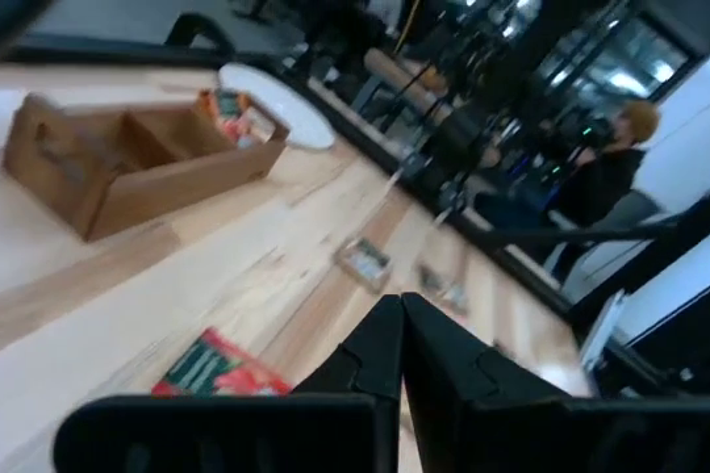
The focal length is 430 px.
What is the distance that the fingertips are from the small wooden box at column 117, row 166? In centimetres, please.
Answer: Roughly 22.6 cm.
